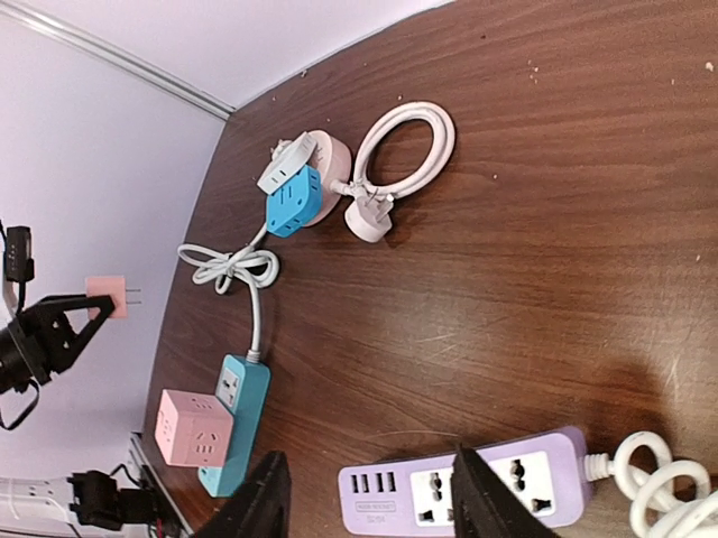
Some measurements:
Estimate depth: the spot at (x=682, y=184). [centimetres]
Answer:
From the lens, the spot at (x=682, y=184) is about 16cm away.
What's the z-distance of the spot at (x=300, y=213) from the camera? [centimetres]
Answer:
Along the camera's viewing axis, the spot at (x=300, y=213) is 33cm out.
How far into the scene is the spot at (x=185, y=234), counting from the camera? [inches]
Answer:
Measured from the camera, the spot at (x=185, y=234) is 28in away.
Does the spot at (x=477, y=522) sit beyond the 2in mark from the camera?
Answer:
yes
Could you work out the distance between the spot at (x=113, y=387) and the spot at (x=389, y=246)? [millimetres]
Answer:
The estimated distance from the spot at (x=389, y=246) to the spot at (x=113, y=387) is 652mm.
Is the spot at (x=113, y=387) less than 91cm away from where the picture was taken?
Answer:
yes
